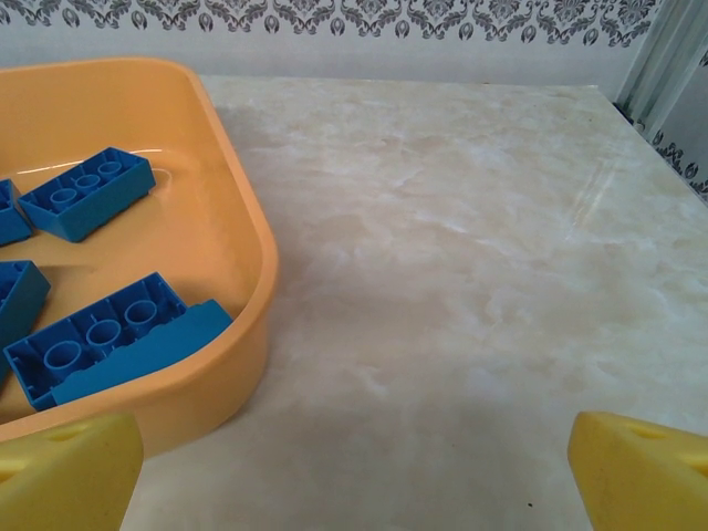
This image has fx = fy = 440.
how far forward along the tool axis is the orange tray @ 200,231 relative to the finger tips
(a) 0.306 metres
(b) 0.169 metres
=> (b)
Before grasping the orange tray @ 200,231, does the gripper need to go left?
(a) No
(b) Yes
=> (b)
